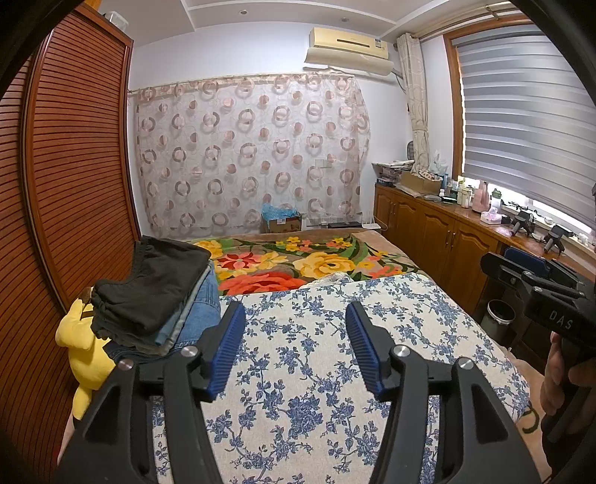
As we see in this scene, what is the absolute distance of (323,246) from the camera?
1407mm

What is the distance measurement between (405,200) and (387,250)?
75.5 centimetres

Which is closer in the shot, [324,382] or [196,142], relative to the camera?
[324,382]

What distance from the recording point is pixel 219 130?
1.794 metres

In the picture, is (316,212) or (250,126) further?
(316,212)

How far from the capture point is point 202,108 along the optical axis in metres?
1.673

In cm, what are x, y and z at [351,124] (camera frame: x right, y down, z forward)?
(54.3, -120.7, 196.9)

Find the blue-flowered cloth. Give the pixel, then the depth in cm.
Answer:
(317,372), 32.1 cm

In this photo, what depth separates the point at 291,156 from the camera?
203.5 centimetres

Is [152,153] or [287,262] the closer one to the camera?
[287,262]

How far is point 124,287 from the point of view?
273 millimetres

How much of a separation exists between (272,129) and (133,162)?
139.6 cm

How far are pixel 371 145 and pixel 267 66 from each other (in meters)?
1.306

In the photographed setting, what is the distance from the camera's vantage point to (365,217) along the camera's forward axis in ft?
7.909

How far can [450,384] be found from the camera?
2.18 inches

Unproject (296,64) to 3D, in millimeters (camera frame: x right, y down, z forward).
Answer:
(7, -1733, 1653)

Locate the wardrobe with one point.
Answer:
(75, 149)

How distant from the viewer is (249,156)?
6.408ft

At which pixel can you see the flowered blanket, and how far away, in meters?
(317, 261), 1.249 meters

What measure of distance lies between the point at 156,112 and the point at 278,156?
1.293 m
